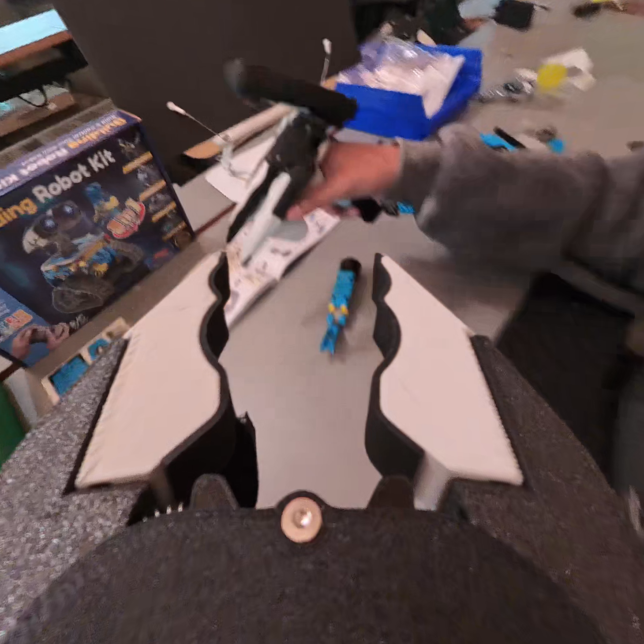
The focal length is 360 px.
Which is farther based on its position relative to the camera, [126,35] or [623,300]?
[126,35]

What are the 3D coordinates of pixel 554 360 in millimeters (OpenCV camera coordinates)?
(235, 36, 378)

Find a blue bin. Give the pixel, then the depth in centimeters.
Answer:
(408, 100), 61.6 centimeters

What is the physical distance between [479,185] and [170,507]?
1.283 ft

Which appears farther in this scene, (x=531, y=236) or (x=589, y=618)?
(x=531, y=236)

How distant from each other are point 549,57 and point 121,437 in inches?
45.40

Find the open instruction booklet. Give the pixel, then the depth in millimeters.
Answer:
[277,255], 545 millimeters

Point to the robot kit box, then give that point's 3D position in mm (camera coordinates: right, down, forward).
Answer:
(43, 232), at (-349, -114, 420)

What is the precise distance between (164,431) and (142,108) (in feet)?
1.927

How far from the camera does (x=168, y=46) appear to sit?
47.3cm

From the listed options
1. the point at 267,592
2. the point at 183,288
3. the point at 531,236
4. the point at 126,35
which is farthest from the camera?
the point at 126,35

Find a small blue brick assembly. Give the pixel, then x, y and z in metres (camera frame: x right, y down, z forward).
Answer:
(341, 305), at (0.024, -0.024, 0.459)

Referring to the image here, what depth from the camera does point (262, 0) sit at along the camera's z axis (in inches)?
20.10

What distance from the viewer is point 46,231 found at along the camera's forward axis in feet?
1.383

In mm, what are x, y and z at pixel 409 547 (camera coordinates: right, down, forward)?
(12, 30, 52)

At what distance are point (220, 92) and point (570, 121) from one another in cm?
63.3

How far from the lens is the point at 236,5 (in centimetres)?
49.6

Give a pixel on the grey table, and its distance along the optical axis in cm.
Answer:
[295, 393], 42.4 cm

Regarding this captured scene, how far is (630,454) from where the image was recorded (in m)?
0.319

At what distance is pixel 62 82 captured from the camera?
308.6cm

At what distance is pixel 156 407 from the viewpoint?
0.239ft

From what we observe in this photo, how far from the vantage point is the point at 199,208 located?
26.66 inches
